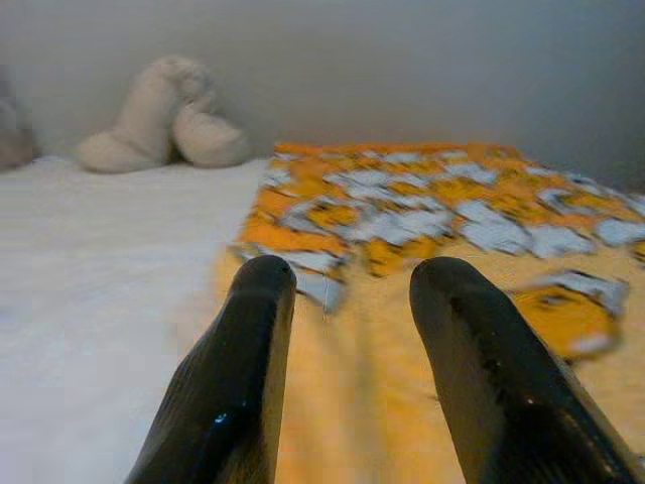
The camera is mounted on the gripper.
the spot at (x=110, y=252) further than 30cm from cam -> Yes.
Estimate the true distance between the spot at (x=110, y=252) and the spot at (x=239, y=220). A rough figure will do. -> 22cm.
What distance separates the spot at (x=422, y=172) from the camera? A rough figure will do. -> 103cm.
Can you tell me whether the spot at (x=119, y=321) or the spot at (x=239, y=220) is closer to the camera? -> The spot at (x=119, y=321).
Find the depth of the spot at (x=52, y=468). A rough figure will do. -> 28cm.
